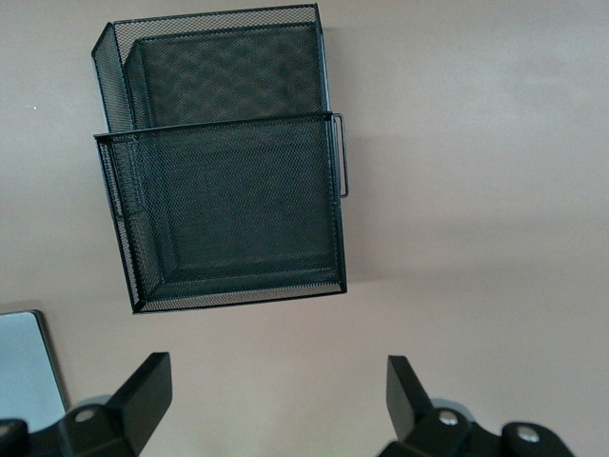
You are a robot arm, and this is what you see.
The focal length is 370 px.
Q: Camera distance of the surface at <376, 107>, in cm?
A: Approx. 51.9 centimeters.
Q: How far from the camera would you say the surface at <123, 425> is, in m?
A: Approx. 0.112 meters.
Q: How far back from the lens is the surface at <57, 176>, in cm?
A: Approx. 52.8 centimeters.
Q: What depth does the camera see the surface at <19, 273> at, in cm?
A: Approx. 55.8 centimeters.
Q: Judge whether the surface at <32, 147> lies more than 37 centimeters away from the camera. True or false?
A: True.
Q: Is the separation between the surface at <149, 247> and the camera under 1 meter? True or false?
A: True.
